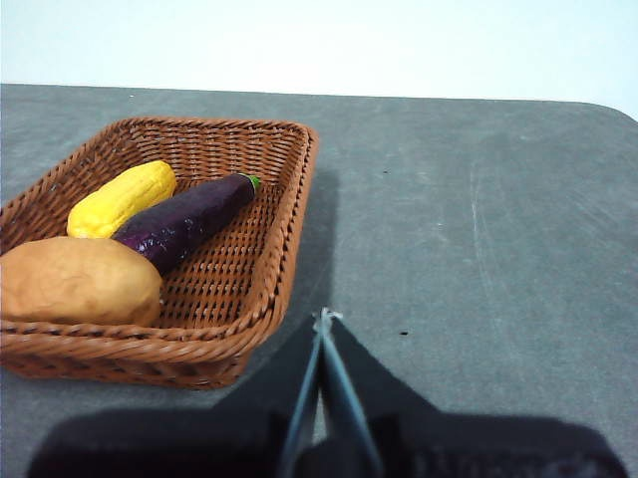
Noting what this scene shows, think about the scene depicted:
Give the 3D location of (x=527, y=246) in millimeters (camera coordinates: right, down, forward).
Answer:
(168, 7, 377)

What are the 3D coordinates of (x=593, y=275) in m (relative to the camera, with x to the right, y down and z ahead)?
(0.204, 0.029, 0.347)

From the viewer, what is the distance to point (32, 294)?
0.220 m

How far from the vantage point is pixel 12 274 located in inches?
8.89

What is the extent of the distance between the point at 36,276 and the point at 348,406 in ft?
0.665

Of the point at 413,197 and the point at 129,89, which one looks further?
the point at 129,89

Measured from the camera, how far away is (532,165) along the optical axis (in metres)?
0.510

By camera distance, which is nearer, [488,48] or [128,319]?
[128,319]

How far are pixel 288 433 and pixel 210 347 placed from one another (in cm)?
13.3

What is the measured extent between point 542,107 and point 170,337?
674 millimetres

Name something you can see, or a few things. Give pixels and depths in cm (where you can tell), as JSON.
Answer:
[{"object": "brown wicker basket", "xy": [254, 274]}, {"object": "dark purple eggplant", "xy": [186, 220], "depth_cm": 31.0}]

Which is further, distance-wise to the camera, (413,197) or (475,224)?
(413,197)

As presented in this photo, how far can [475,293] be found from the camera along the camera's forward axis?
0.327 meters

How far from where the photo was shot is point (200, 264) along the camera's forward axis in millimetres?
326

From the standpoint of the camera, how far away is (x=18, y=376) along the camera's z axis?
0.256m

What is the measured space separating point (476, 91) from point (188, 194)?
537 mm

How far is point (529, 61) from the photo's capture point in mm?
676

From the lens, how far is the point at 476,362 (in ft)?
0.897
